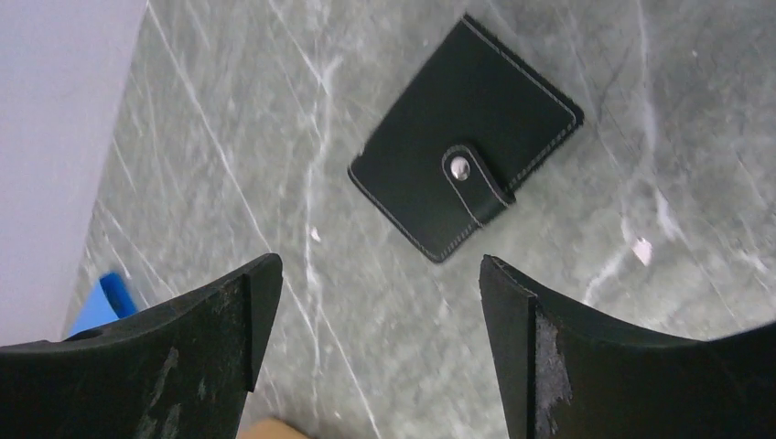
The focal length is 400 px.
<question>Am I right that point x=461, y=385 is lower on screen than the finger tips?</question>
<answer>yes</answer>
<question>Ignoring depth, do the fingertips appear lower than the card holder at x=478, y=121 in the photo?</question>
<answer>yes</answer>
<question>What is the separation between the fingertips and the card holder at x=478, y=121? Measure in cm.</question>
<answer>approximately 8.6 centimetres</answer>
